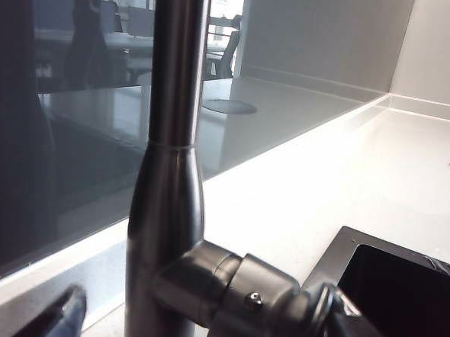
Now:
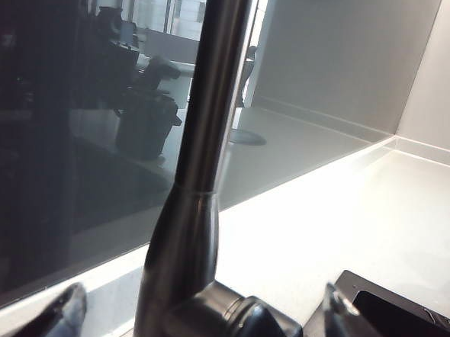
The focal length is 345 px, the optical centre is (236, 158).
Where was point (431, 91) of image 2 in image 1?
[423, 44]
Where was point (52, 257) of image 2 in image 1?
[34, 232]
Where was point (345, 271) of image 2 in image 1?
[343, 227]
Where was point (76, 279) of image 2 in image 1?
[63, 253]
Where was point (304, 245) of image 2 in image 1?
[302, 206]
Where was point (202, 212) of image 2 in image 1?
[182, 168]
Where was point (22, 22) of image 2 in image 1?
out of view
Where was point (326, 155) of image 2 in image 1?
[318, 116]
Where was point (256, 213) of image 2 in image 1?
[250, 178]
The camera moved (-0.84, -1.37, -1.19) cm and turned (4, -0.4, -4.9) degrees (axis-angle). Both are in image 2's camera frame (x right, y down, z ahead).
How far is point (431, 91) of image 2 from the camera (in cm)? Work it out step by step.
Same point in image 1: (423, 44)
Lens distortion: small
Without the rotation = (423, 44) rotated by (-4, 0.4, 4.9) degrees = (431, 86)
Shift in y = 86 - 91 = -5 px, too small to triangulate
Depth by eye ≈ 115.5 cm
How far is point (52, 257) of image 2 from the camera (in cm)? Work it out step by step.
Same point in image 1: (34, 232)
Lens distortion: small
Without the rotation = (34, 232) rotated by (-4, 0.4, 4.9) degrees = (27, 239)
Shift in x = 27 - 52 = -25 px
Pixels from centre = 27 - 236 = -209 px
Depth = (focal length × move right - pixels from centre × move ahead) / shift = (345 × (-0.84) - (-209) × (-1.19)) / (-25) = (-289.8 - 248.71) / (-25) = -538.51 / (-25) = 21.5 cm
